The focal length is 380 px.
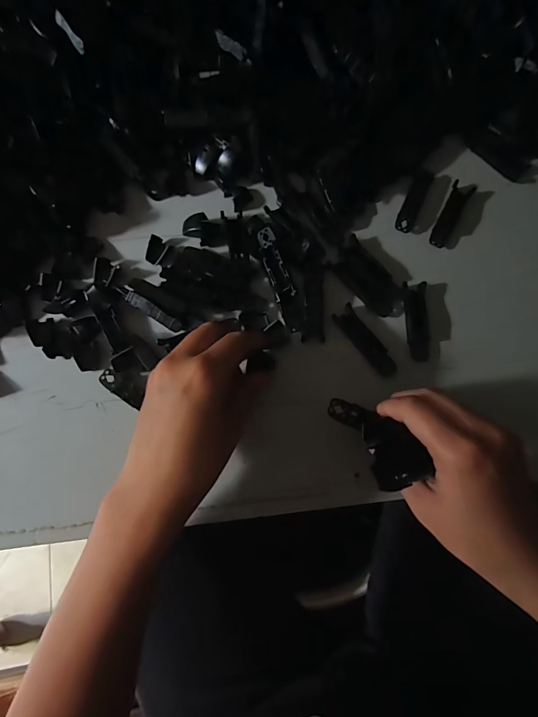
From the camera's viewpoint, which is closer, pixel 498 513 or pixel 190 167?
pixel 498 513

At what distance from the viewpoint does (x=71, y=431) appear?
0.289 metres

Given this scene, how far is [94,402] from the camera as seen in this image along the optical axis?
11.53 inches

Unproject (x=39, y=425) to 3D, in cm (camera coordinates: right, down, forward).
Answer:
(-17.7, 5.2, 29.1)

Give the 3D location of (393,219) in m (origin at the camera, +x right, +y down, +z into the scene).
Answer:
(0.109, -0.122, 0.330)

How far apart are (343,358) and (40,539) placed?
260mm

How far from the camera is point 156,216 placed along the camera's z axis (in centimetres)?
33.2

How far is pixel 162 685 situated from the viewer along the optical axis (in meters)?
0.355

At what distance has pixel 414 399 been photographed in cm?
23.5

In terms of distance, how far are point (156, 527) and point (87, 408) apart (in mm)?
131

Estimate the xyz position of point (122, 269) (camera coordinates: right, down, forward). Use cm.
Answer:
(-12.3, -7.5, 31.6)

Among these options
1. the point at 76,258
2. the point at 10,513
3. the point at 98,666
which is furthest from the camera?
the point at 76,258

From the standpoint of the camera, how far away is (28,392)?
0.295m

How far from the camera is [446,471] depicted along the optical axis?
211mm

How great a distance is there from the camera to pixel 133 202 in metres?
0.328

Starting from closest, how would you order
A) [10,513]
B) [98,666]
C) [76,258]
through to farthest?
[98,666]
[10,513]
[76,258]

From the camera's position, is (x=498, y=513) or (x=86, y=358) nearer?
(x=498, y=513)

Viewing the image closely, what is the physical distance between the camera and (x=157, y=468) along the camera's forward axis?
0.680 ft

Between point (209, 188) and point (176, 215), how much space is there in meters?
0.039

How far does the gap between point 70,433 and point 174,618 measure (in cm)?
21.7

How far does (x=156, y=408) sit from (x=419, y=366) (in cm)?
20.2

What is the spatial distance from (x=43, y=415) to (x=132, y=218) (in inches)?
7.09

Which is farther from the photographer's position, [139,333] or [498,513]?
[139,333]
